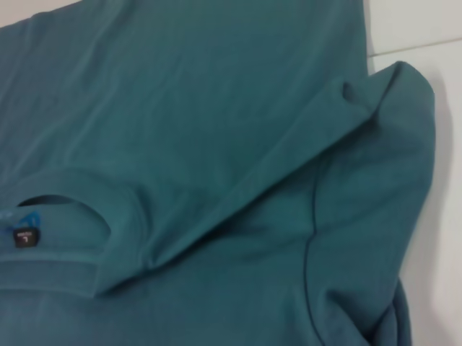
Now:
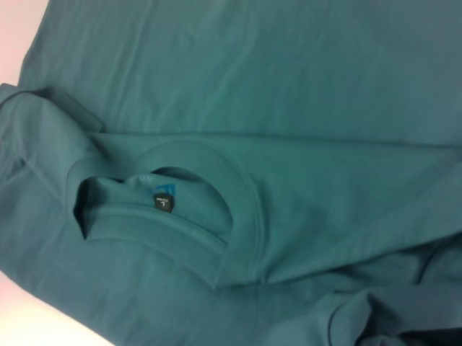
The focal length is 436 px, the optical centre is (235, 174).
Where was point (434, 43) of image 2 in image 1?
[326, 245]
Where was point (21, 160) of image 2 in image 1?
out of view
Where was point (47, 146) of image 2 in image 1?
out of view
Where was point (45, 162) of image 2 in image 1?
out of view
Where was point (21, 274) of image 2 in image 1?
out of view
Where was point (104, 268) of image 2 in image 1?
out of view
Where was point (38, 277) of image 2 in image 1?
out of view
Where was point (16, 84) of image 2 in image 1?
out of view
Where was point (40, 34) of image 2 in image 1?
out of view
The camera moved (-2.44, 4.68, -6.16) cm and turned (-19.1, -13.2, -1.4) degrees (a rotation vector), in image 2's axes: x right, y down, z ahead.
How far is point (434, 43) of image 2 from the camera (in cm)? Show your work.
Match in image 1: (326, 245)
Lens distortion: small
With the camera's turn undone = (326, 245) rotated by (19.1, 13.2, 1.4) degrees = (439, 101)
Parallax in y = 101 − 43 = 58 px
Pixels from centre = 101 − 174 = -73 px
Depth = (focal length × move down − pixels from centre × move ahead) ÷ parallax = (436 × 4.68 − (-73) × (-6.16)) ÷ 58 = (2040.48 − 449.68) ÷ 58 = 1590.8 ÷ 58 = 27.4 cm
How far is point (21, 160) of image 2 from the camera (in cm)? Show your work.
Match in image 1: out of view, so can't triangulate
Depth by eye ≈ 47.8 cm
